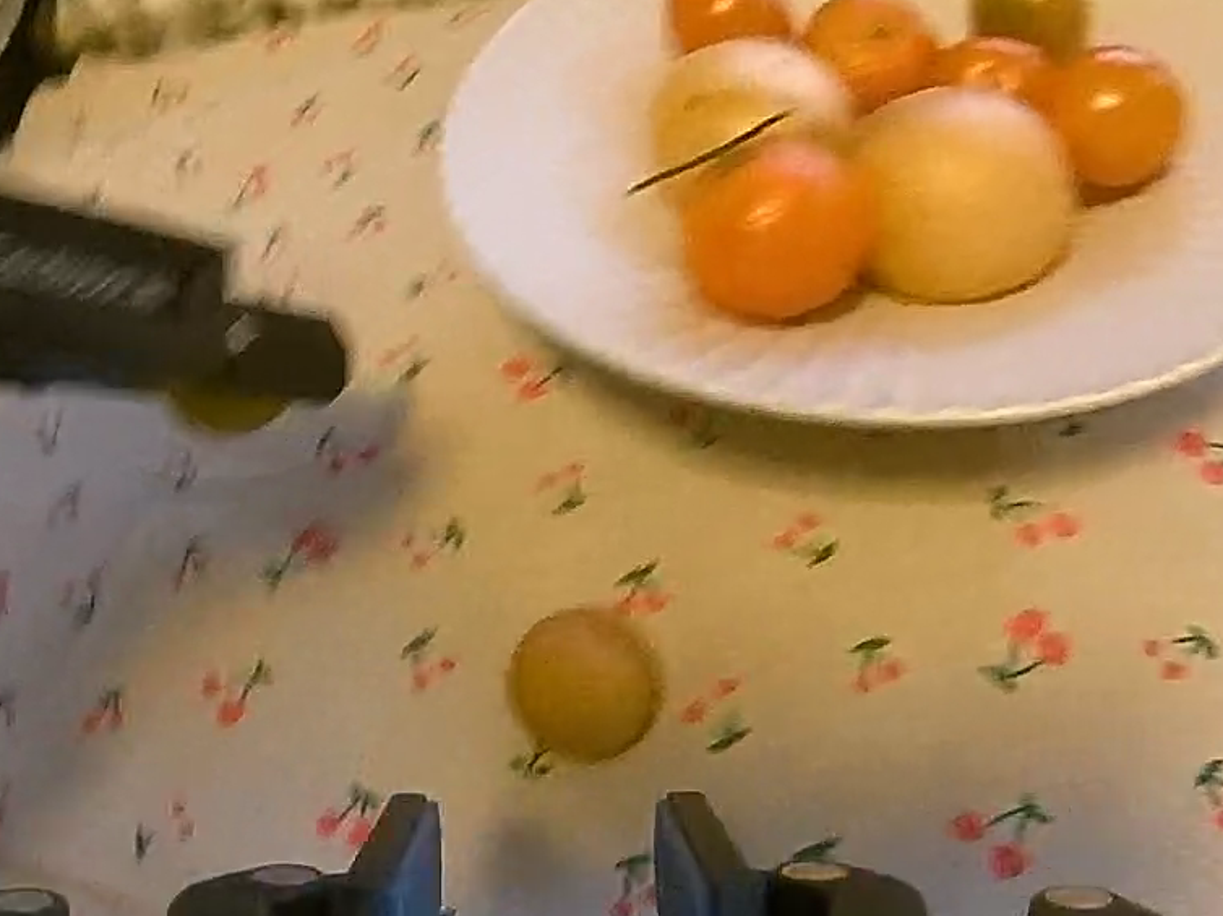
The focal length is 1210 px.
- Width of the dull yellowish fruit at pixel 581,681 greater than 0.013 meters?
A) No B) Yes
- B)
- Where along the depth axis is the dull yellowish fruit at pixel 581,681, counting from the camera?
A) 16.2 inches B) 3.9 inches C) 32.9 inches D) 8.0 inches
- D)
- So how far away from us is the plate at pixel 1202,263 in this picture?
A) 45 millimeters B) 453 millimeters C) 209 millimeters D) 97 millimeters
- C)
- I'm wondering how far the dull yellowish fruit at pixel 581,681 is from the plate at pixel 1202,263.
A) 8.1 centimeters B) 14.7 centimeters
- B)
